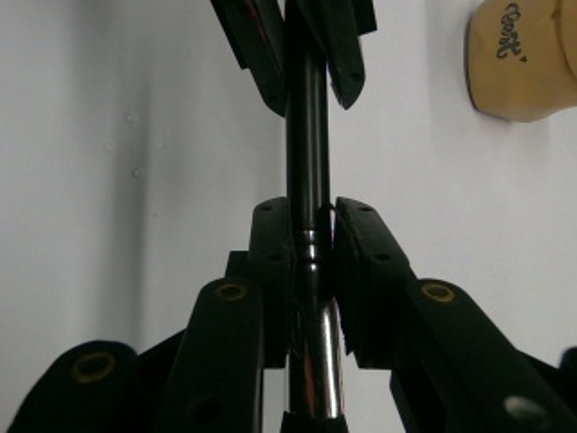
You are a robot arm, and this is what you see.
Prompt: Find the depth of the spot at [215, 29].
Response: 0.177 m

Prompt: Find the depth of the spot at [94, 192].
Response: 0.150 m

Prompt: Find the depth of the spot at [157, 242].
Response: 0.160 m

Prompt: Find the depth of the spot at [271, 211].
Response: 0.095 m

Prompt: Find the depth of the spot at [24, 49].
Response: 0.141 m

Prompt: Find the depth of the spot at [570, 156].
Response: 0.316 m

